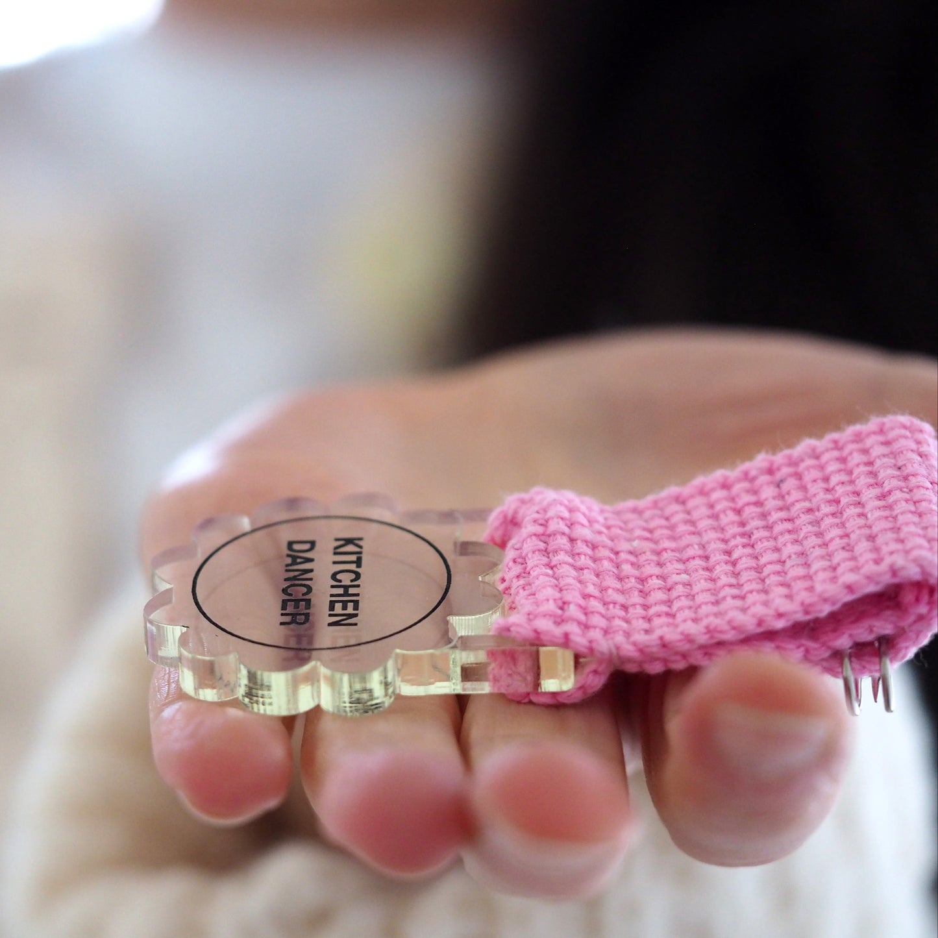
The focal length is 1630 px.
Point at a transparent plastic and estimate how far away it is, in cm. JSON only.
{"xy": [339, 608], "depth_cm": 16.5}
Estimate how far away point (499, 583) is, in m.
0.166
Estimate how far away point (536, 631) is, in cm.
15.6
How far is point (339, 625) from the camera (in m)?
0.163
